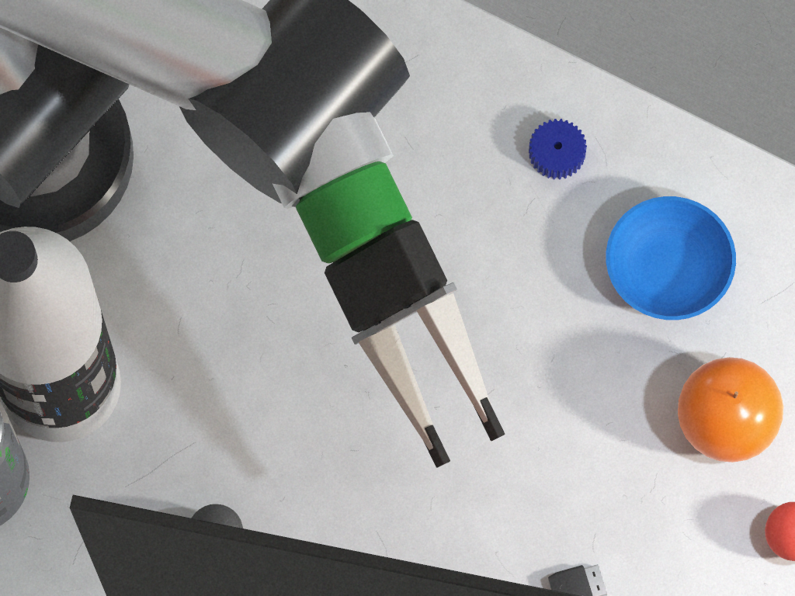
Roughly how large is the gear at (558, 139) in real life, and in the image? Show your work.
Physical span ≈ 4.6 cm
Opposite edges: (553, 178), (561, 118)
Span in the image = √((561 - 553)² + (178 - 118)²) = 61 px
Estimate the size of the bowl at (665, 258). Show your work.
Physical span ≈ 9.4 cm
Opposite edges: (606, 258), (735, 258)
Span in the image = 735 - 606 = 129 px
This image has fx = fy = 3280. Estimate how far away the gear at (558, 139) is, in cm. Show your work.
Distance = focal length × physical span / span in the image = 3280 × 4.6 / 61 = 247.3 cm
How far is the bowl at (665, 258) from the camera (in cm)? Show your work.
Distance = focal length × physical span / span in the image = 3280 × 9.4 / 129 = 239.0 cm
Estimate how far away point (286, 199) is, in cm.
223.3
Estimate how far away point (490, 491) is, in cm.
237.9
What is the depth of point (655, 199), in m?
2.42
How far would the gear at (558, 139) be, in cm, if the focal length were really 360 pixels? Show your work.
Distance = focal length × physical span / span in the image = 360 × 4.6 / 61 = 27.1 cm
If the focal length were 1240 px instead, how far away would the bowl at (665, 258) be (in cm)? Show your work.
Distance = focal length × physical span / span in the image = 1240 × 9.4 / 129 = 90.4 cm
